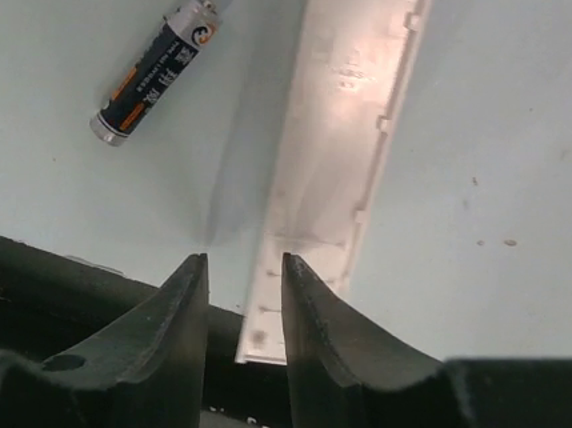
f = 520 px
- the black battery at pixel x=187, y=31 longest dimension: 4.5 cm.
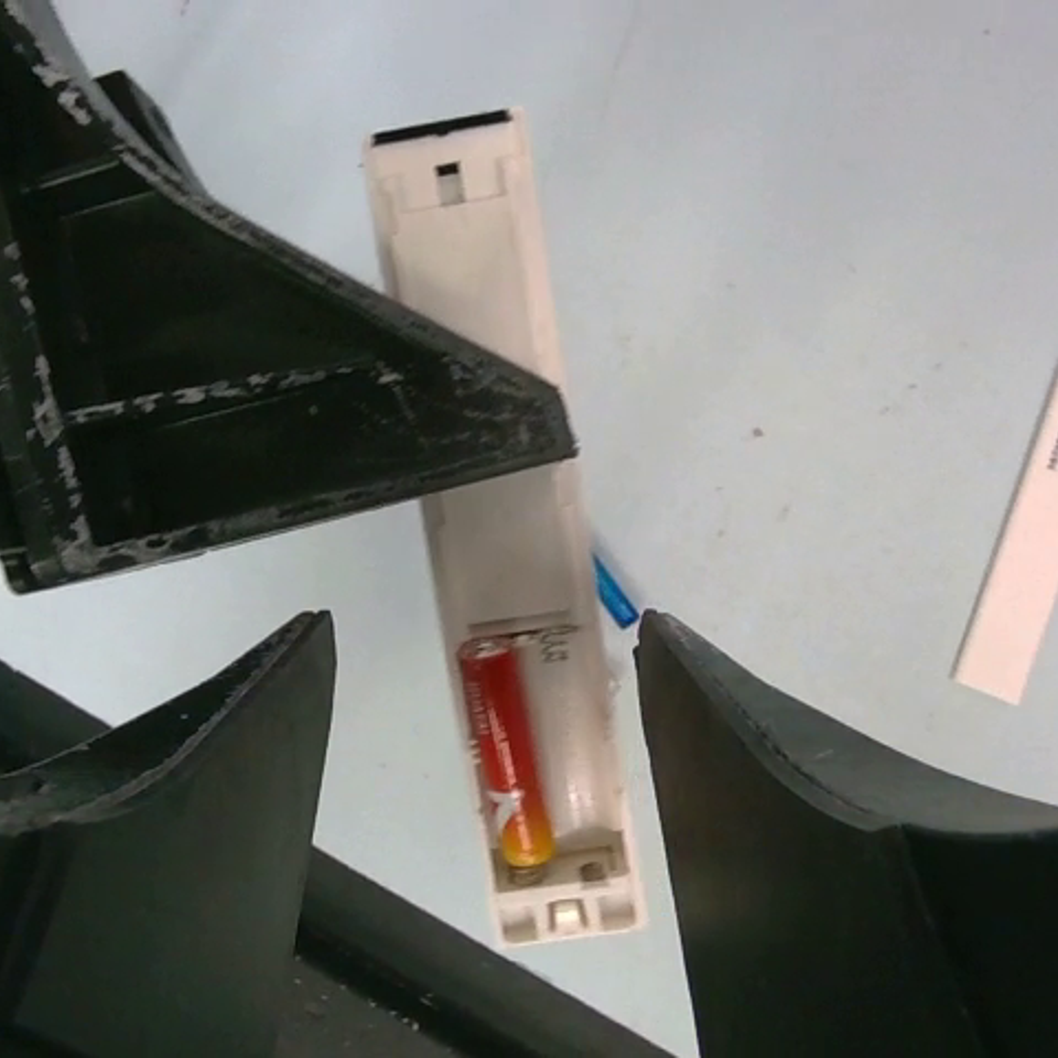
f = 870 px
- the red battery at pixel x=497, y=710 longest dimension: 4.7 cm.
